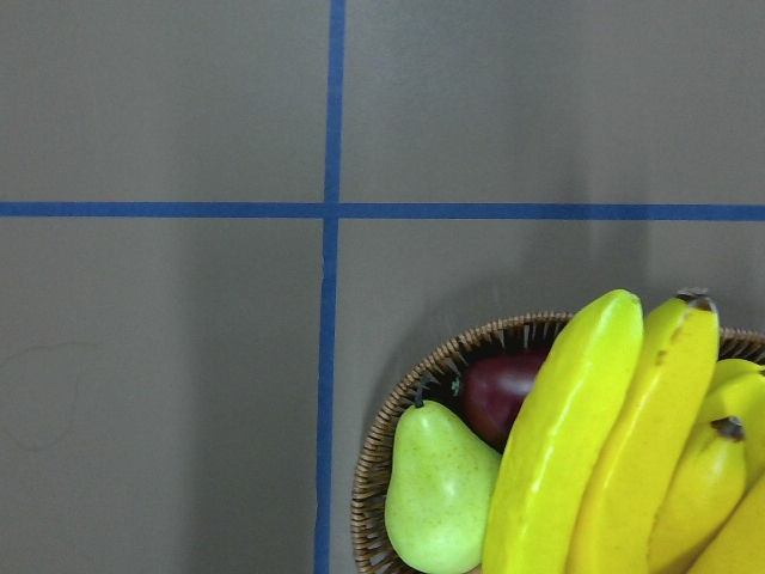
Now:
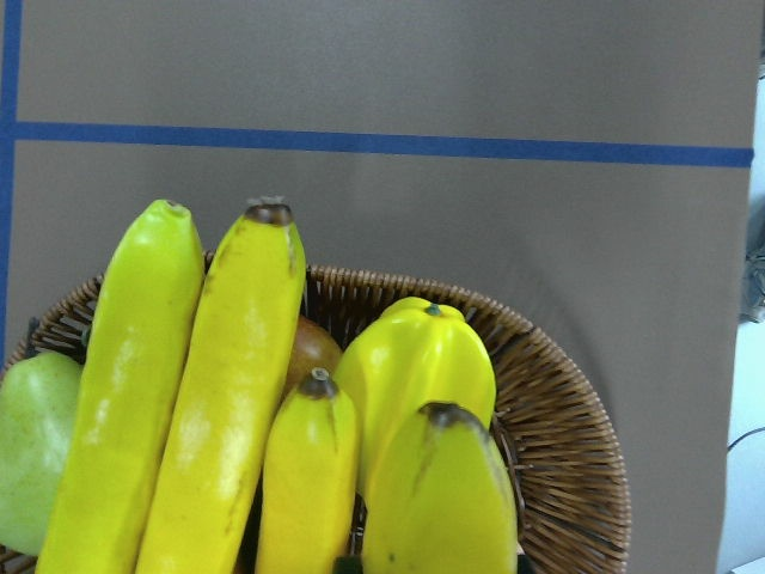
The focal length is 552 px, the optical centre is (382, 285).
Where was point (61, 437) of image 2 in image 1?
[465, 472]
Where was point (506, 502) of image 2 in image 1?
out of view
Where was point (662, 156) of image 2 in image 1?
out of view
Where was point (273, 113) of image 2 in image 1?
[569, 191]
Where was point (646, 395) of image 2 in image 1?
out of view
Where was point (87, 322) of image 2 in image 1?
[440, 375]
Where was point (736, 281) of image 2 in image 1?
out of view
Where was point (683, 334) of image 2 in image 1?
out of view
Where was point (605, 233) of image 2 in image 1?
out of view
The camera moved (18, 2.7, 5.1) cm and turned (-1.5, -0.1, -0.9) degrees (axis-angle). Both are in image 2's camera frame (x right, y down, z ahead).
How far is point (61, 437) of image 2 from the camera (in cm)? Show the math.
In image 1: (465, 472)
Lens distortion: small
Corrected for the turn = (465, 472) rotated by (1.5, 0.1, 0.9) degrees = (462, 457)
Disparity in x = 462 - 61 = 401 px
Pixels from centre = 462 - 382 = 80 px
Depth = (focal length * move right - pixels from centre * move ahead) / disparity = (552 * 18 - 80 * 5.1) / 401 = (9936 - 408) / 401 = 9528 / 401 = 23.8 cm
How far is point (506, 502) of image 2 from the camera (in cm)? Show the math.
In image 1: out of view, so can't triangulate
Depth ~ 12.1 cm
